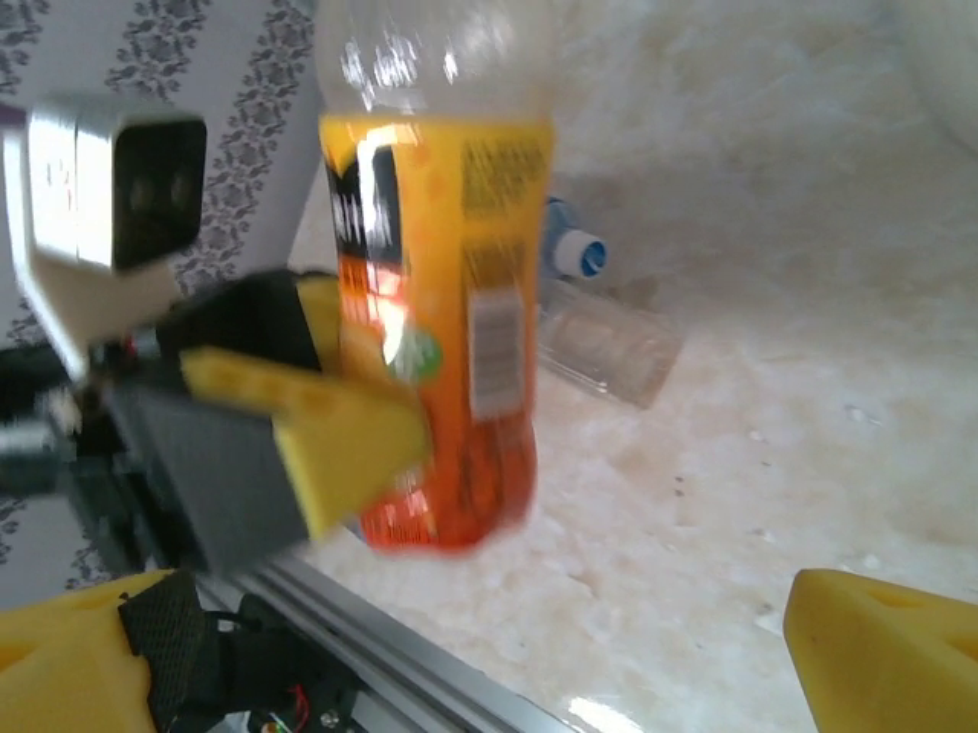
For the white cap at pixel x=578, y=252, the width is 35 millimeters.
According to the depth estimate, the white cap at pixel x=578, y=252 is 398 millimeters from the camera.
